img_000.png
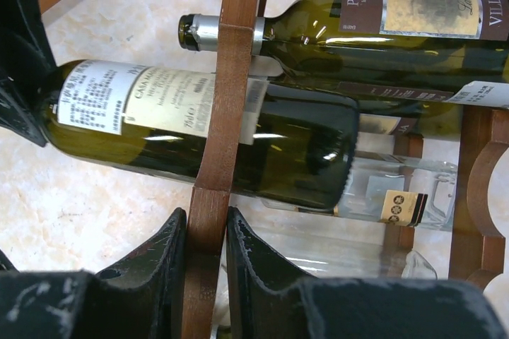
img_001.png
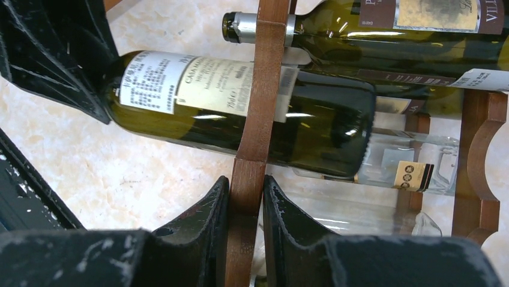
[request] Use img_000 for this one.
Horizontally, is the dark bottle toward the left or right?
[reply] right
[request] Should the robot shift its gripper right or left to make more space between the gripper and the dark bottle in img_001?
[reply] left
